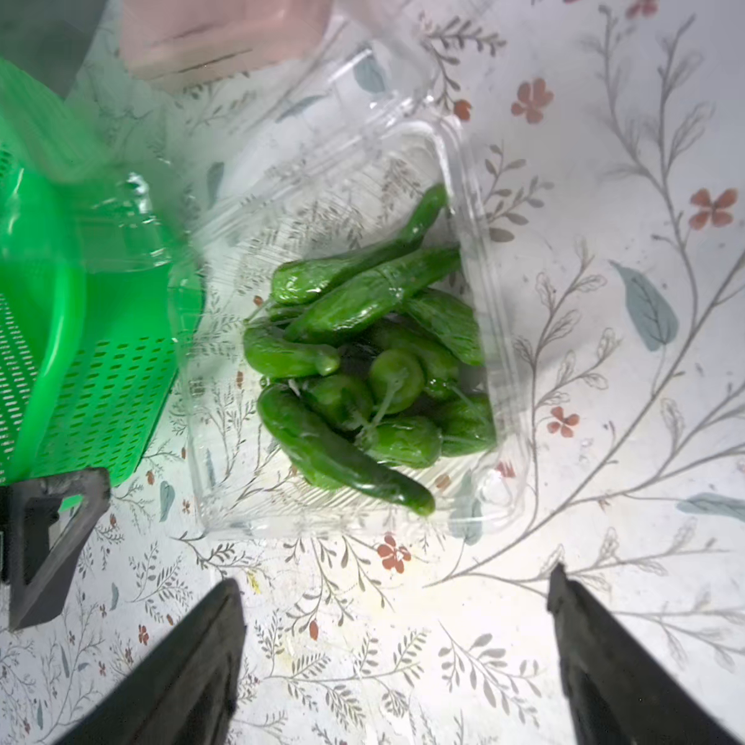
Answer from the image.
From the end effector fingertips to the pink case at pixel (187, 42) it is 30 cm.
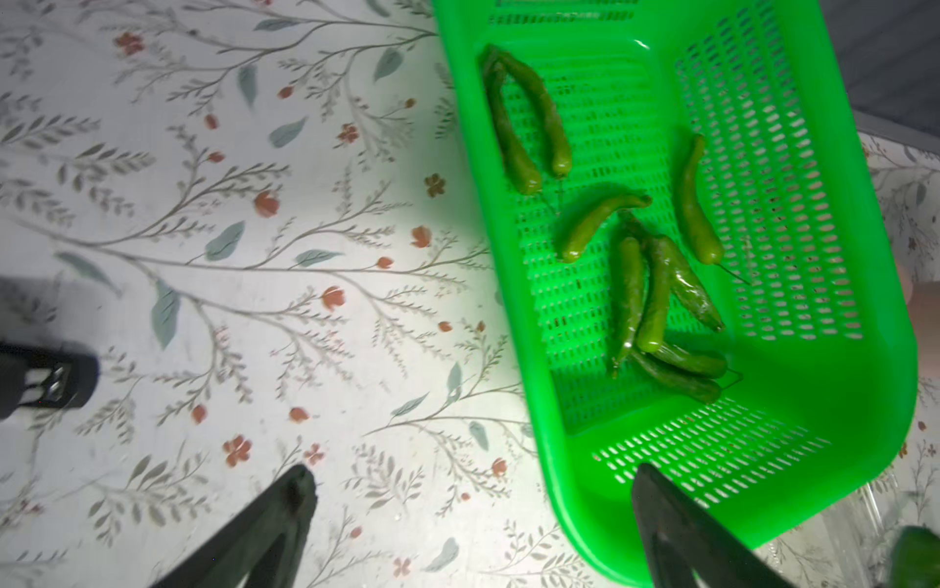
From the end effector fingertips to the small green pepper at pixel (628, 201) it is 25 cm.
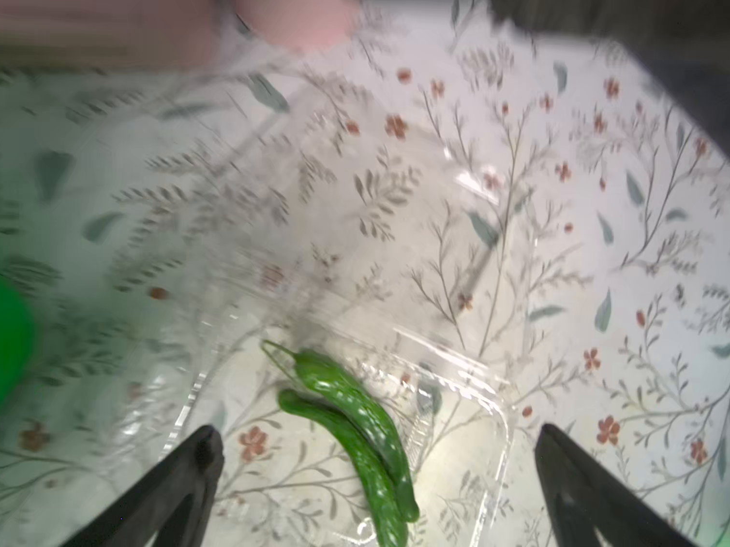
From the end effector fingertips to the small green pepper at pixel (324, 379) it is 9 cm.
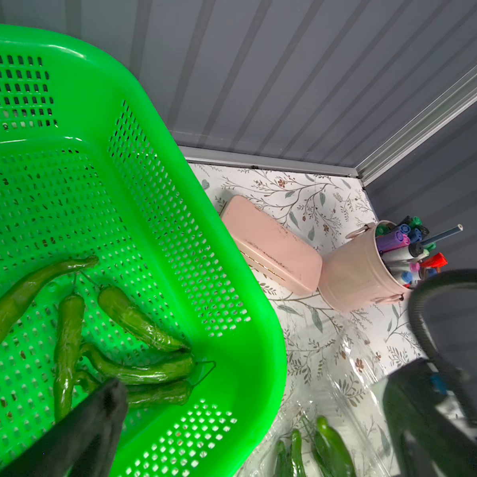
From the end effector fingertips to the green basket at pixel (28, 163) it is 32 cm.
